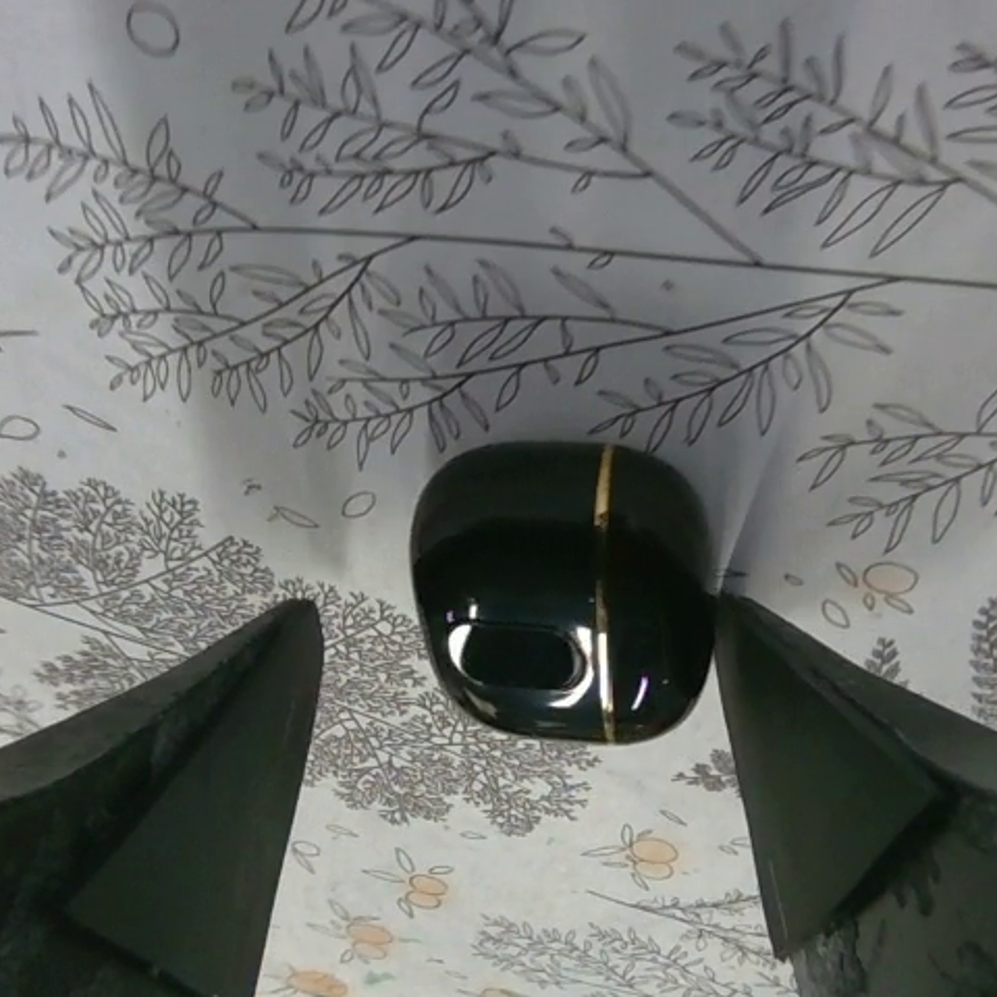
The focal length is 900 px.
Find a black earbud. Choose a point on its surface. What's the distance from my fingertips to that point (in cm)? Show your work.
Where the fingertips would meet: at (516, 619), depth: about 14.9 cm
Black earbud: at (559, 539), depth: about 12.5 cm
Ahead = object depth - fingertip depth = 12.5 - 14.9 = -2.4 cm
Right of the fingertips: about 0.6 cm
Down from the fingertips: about -1.4 cm
Distance = sqrt(ahead^2 + right^2 + down^2) = sqrt((-2.4)^2 + 0.6^2 + (-1.4)^2) = 2.8 cm
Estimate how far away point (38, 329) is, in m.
0.137
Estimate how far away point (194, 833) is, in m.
0.093
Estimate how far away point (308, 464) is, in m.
0.145
